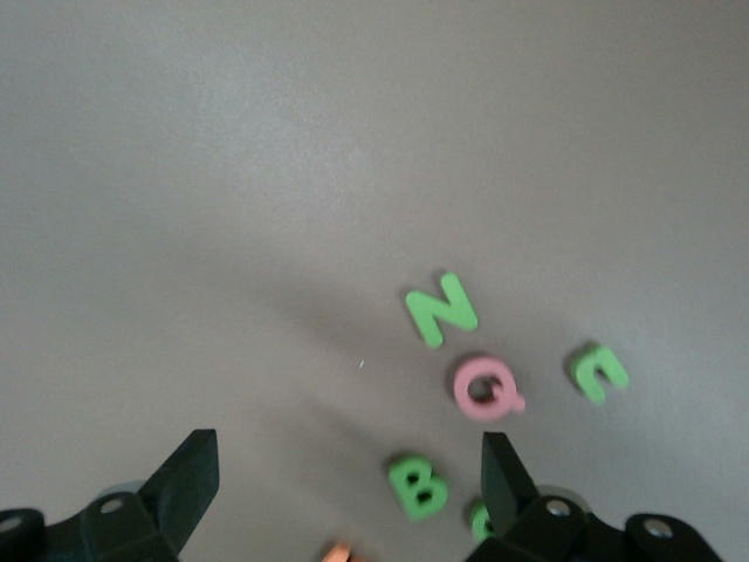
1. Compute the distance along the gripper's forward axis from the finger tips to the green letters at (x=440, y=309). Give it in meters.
0.080 meters
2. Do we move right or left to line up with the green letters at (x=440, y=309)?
right
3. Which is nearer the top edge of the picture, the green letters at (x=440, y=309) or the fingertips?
the green letters at (x=440, y=309)
